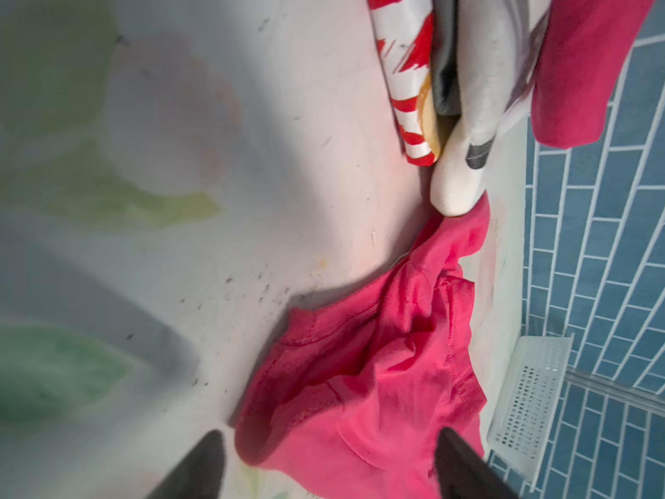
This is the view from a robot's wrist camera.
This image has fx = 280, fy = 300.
Quick question, how long is the white perforated plastic basket (cm)?
Answer:
30.2 centimetres, roughly.
Distance of the white perforated plastic basket from the lens (cm)?
Answer:
About 68.8 centimetres from the camera.
